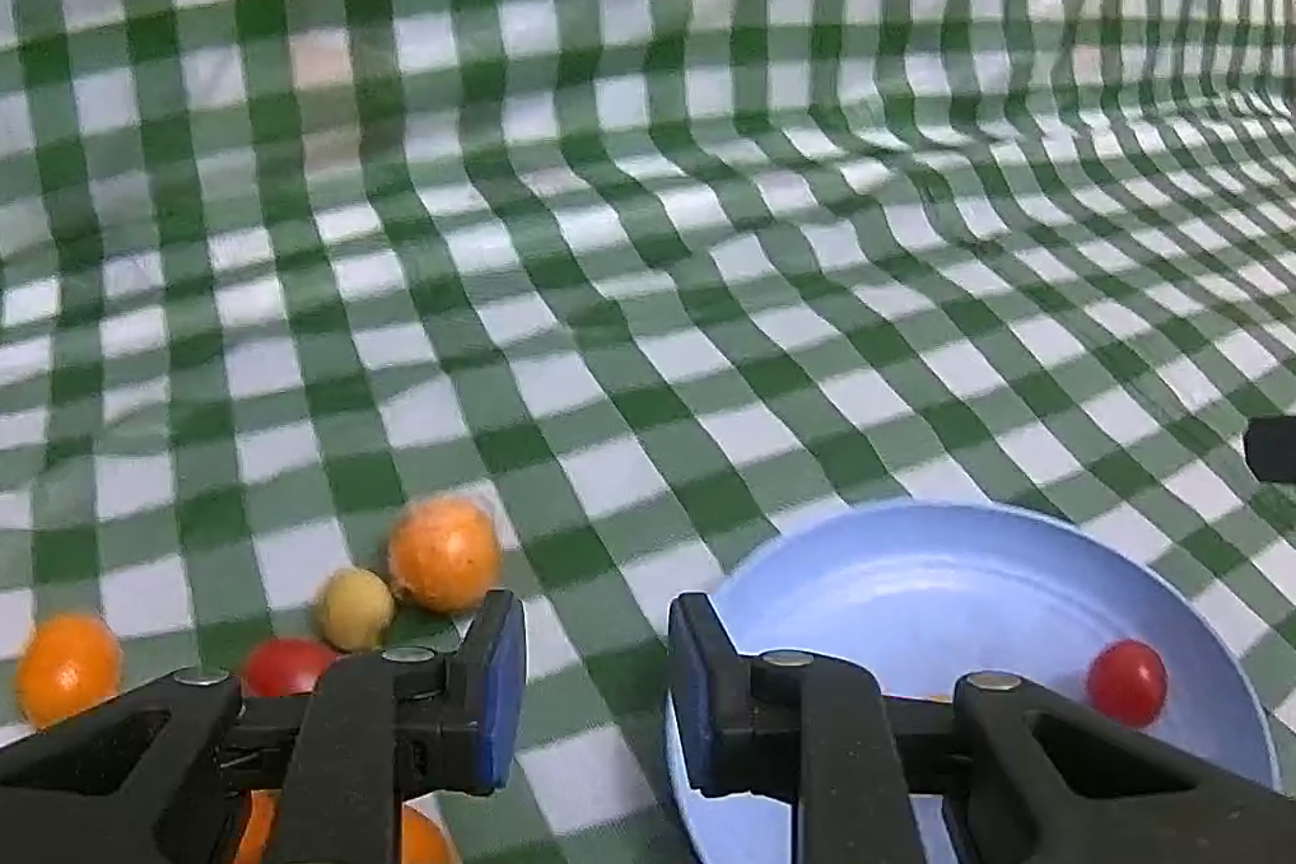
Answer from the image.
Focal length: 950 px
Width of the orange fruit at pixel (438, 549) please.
3.8 centimetres
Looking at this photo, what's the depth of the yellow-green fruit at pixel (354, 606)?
30.2 centimetres
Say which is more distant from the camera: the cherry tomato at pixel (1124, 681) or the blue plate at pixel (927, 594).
the blue plate
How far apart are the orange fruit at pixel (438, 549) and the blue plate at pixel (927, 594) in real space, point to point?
17.3 centimetres
